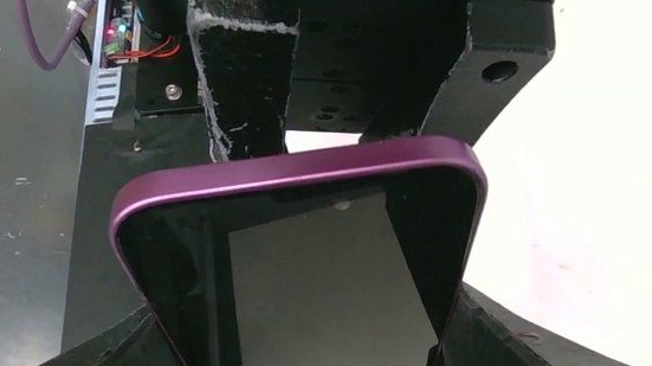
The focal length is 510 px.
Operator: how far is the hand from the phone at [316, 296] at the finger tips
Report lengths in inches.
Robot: 1.6 inches
